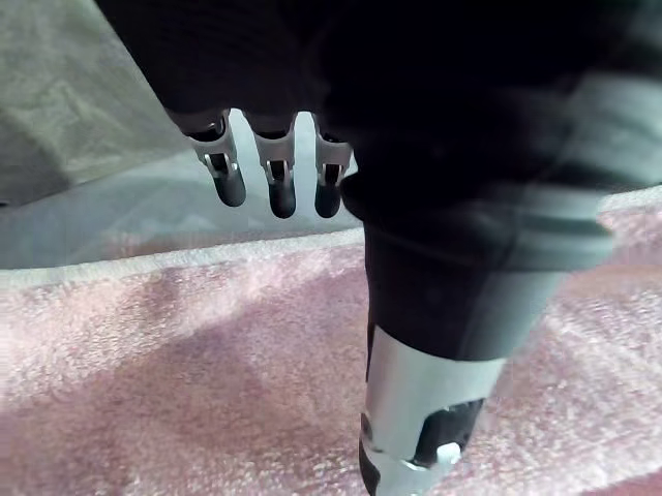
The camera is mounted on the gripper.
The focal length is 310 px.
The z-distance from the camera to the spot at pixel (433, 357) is 0.062 m.
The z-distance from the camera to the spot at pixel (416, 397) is 0.067 m.
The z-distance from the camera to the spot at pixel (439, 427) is 0.068 m.
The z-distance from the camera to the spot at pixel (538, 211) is 0.052 m.
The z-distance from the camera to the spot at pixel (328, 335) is 0.141 m.
